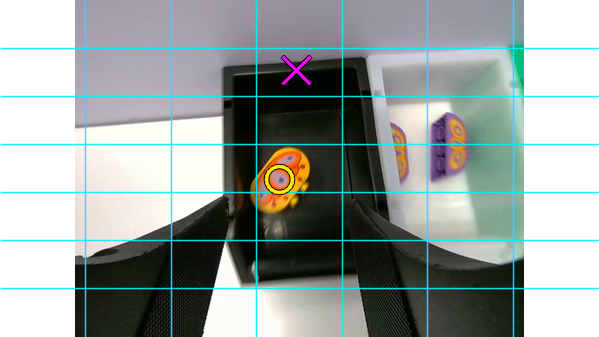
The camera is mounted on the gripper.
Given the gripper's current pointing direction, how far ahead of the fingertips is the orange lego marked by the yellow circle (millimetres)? 71 millimetres.
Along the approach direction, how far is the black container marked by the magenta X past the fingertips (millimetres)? 128 millimetres.
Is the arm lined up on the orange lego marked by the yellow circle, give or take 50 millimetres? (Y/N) N.
